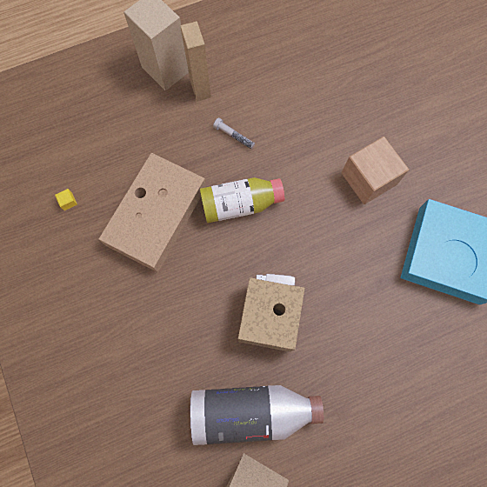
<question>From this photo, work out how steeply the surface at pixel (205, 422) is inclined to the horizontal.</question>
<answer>7 deg.</answer>
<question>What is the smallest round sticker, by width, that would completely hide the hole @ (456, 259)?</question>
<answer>5 cm.</answer>
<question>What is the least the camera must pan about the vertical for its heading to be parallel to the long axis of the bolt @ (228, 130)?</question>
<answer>55 deg.</answer>
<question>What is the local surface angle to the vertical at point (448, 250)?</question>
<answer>90 deg.</answer>
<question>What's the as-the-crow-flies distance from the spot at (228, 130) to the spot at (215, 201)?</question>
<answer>12 cm.</answer>
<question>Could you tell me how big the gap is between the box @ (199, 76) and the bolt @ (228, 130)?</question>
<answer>4 cm.</answer>
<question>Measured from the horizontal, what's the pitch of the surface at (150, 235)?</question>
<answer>0 deg.</answer>
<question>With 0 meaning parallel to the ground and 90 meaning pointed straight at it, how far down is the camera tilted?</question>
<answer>75 deg.</answer>
